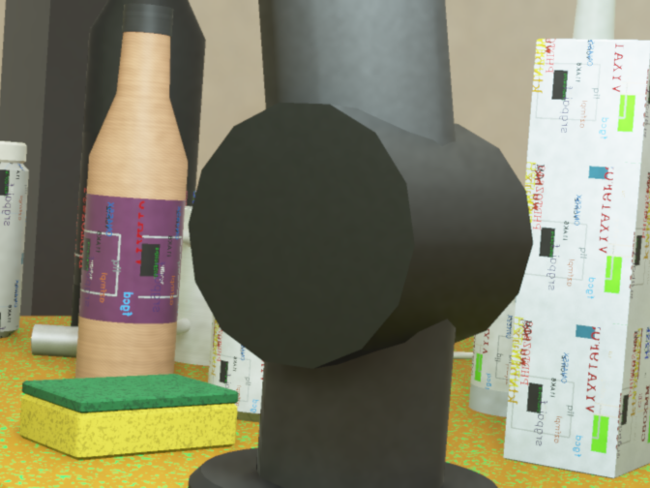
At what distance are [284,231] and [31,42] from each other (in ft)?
6.222

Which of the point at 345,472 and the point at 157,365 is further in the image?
the point at 157,365

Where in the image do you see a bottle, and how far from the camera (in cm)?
(134, 214), 83.5 cm

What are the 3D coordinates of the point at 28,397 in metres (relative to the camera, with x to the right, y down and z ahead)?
(-0.142, 0.073, 0.674)

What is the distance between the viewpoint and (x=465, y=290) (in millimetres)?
459

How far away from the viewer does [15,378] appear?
0.856m

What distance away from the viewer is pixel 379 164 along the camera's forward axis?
0.424 m

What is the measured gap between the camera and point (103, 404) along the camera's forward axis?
0.642 metres

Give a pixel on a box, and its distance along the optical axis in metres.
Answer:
(617, 255), 0.676 metres

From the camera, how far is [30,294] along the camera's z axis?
222.6 centimetres

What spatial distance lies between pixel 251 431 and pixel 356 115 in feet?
1.102

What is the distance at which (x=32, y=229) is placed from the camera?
222.7 centimetres

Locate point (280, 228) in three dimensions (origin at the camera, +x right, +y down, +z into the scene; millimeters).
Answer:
(-14, -5, 443)

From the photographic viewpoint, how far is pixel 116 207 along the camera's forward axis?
0.835 meters

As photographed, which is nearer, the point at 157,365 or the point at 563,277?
the point at 563,277

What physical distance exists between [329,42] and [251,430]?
0.335 metres

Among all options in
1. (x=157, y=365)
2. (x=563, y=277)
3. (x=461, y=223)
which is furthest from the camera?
(x=157, y=365)

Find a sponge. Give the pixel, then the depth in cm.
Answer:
(128,415), 65.1 cm

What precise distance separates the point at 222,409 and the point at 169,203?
0.642ft

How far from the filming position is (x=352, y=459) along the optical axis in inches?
17.74
